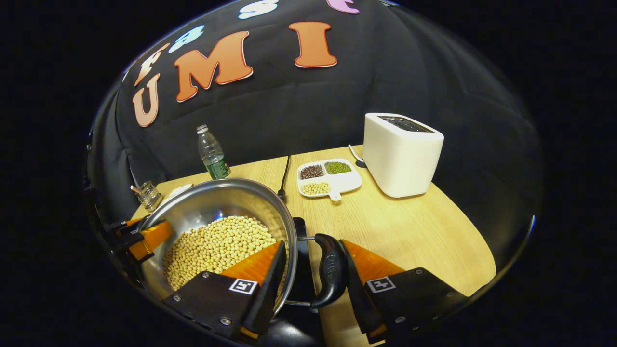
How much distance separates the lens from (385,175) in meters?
0.294

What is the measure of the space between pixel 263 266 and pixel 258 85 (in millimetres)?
590

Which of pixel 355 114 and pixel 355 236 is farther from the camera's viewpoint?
pixel 355 114

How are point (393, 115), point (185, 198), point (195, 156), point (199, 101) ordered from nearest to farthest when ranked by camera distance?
1. point (185, 198)
2. point (393, 115)
3. point (199, 101)
4. point (195, 156)

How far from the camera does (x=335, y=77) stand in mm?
440

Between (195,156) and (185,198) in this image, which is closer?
(185,198)

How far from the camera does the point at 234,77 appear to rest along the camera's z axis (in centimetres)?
40.7

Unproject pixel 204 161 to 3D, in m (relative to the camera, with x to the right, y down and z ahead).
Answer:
(-0.285, -0.049, 0.344)

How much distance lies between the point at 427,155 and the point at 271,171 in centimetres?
43.9

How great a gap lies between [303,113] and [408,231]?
53.1 centimetres

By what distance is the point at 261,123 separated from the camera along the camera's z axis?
54.2cm

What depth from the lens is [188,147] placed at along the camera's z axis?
56.1 centimetres

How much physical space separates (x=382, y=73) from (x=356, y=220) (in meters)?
0.611

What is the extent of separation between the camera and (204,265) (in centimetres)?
14.9

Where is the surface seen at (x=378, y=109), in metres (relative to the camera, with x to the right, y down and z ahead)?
(0.280, -0.311, 0.524)

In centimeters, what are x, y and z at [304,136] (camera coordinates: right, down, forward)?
(-2.0, -18.5, 59.0)

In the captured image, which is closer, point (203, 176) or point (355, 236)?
point (355, 236)

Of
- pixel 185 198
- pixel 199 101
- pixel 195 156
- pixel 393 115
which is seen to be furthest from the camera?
pixel 195 156

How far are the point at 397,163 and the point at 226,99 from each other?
612 mm

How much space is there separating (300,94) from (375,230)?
0.527m

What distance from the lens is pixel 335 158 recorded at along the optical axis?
0.503m

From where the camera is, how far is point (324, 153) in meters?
0.545

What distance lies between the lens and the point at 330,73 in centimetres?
42.8
